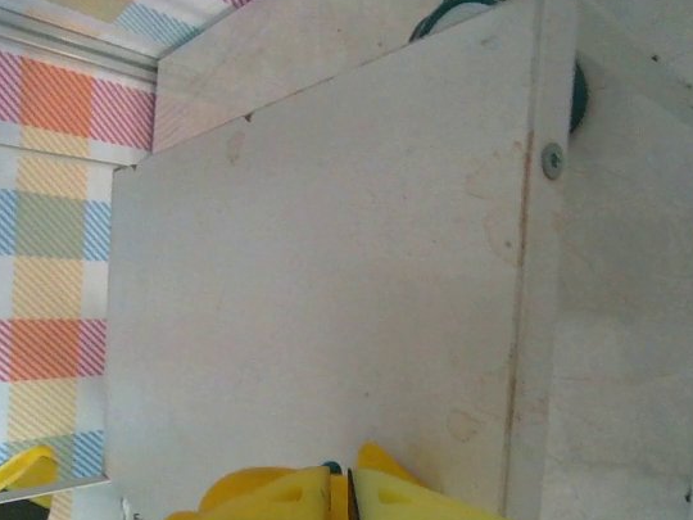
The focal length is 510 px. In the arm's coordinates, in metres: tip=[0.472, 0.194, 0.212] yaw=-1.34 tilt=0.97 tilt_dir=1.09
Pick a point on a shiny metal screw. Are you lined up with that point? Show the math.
Shiny metal screw: at (552, 159)
Where the gripper would land if lowered vertically: (451, 465)
Gap right in the image ≈ 0.026 m
Gap up in the image ≈ 0.065 m
Image right, in the arm's axes = (cos(yaw), sin(yaw)) = (cos(-1.34), sin(-1.34)) = (0.229, -0.973)
Image up, in the arm's axes = (-sin(yaw), cos(yaw)) = (0.973, 0.229)
Move = gap right × image right + gap up × image up = 0.026 × (0.229, -0.973) + 0.065 × (0.973, 0.229) = (0.069, -0.010) m
Target = tip + move = (0.472, 0.194) + (0.069, -0.010) = (0.541, 0.184) m
Distance to move = √(0.069² + (-0.010)²) = 0.070 m
Lined up (within 0.02 m)? 0.070 ≥ 0.02, so no
